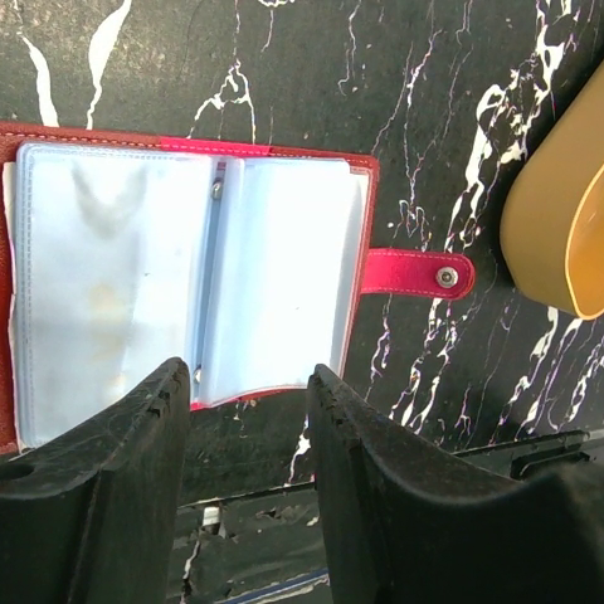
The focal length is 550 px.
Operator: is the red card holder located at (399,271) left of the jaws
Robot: No.
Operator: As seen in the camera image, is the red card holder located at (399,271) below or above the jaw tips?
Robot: The red card holder located at (399,271) appears above the jaw tips in the camera image.
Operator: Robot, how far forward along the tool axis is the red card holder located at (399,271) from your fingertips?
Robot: The axial distance from the jaws to the red card holder located at (399,271) is 9.1 cm.
